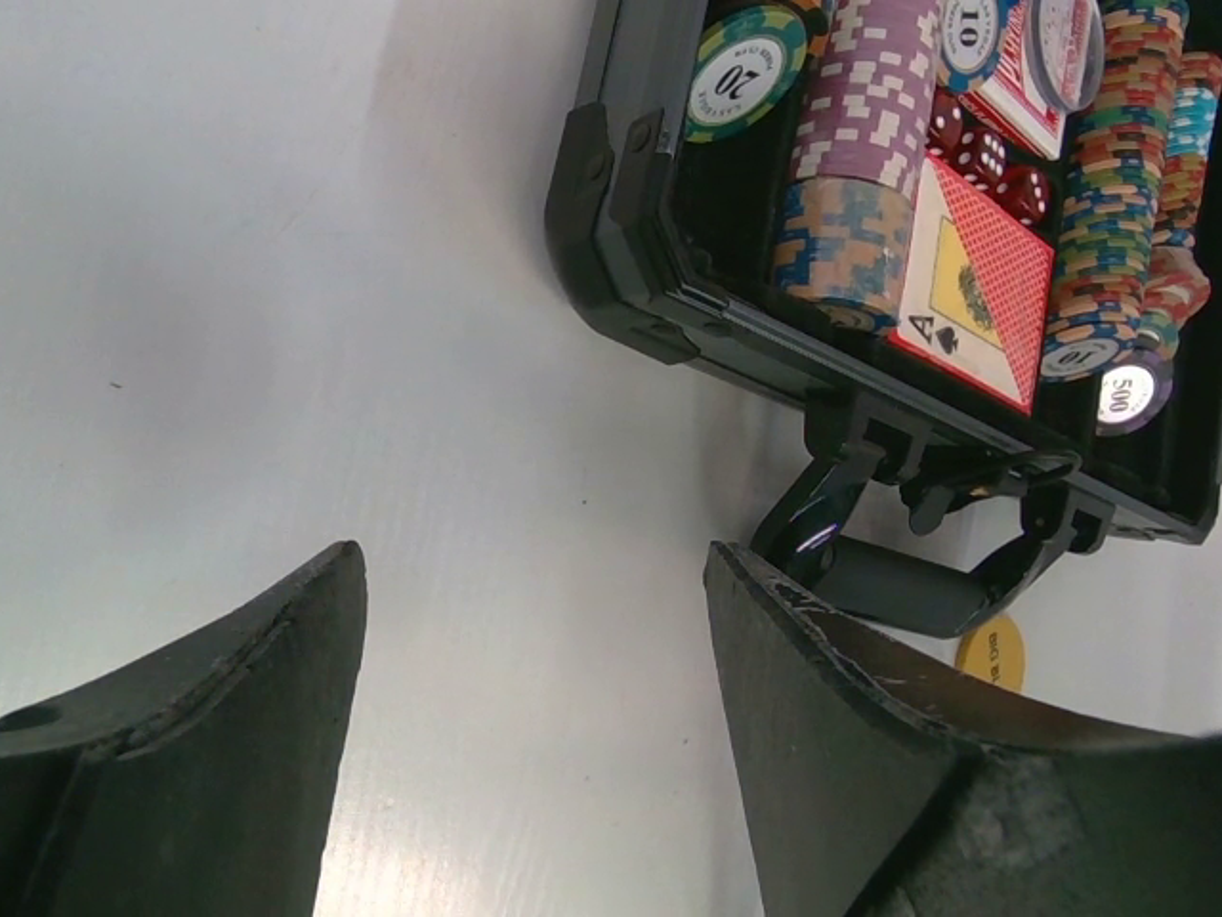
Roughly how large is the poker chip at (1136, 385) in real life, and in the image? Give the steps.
Actual span ≈ 3.6 cm
Opposite edges: (1132, 431), (1140, 349)
Span in the image = √((1140 - 1132)² + (431 - 349)²) = 82 px
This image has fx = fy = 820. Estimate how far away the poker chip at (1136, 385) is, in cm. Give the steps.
Depth = focal length × actual span / span in the image = 820 × 3.6 / 82 = 36.0 cm
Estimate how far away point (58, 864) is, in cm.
5.8
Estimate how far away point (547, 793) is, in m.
0.218
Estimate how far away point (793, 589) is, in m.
0.116
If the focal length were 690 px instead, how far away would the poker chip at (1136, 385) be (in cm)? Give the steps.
Depth = focal length × actual span / span in the image = 690 × 3.6 / 82 = 30.3 cm
